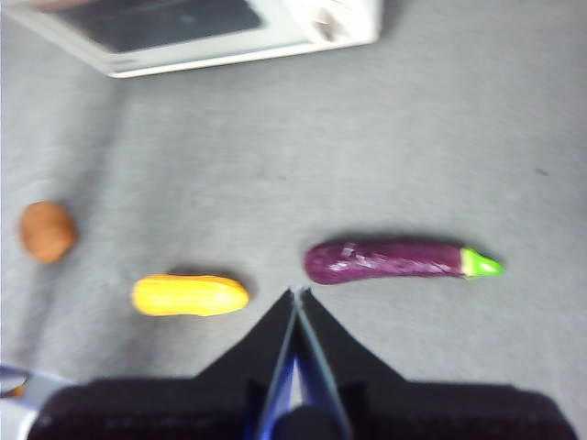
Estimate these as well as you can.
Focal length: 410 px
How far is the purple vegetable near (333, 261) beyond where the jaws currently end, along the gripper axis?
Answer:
22.0 cm
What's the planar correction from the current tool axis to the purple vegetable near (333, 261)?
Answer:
Right by 3.0 cm, then down by 9.9 cm
